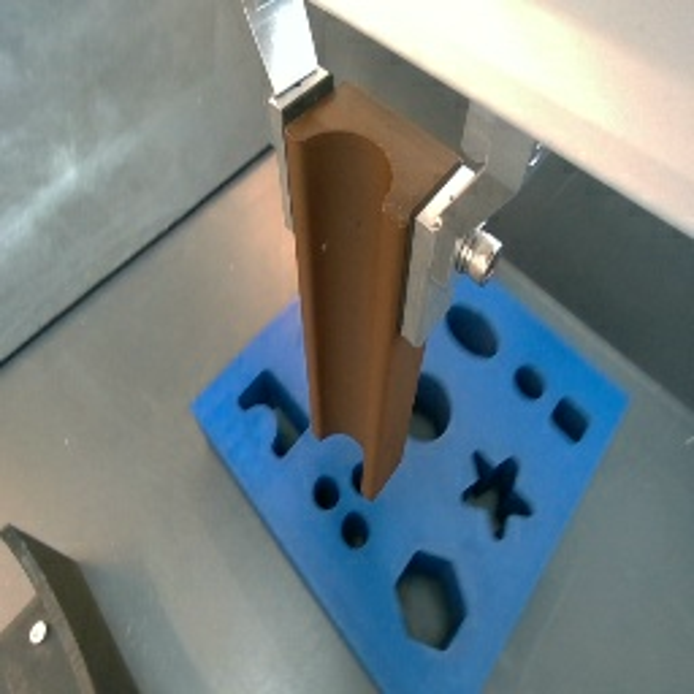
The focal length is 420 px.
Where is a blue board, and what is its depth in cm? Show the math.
Location: (426, 581)
Edge pixels: (305, 577), (550, 331)
Apparent size = √((550 - 305)² + (577 - 331)²) = 347 px
True size ≈ 22.5 cm
Distance = focal length · true size / apparent size = 420 · 22.5 / 347 = 27.2 cm
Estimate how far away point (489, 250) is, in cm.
10.8
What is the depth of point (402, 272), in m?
0.119
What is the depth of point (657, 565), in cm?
29.9
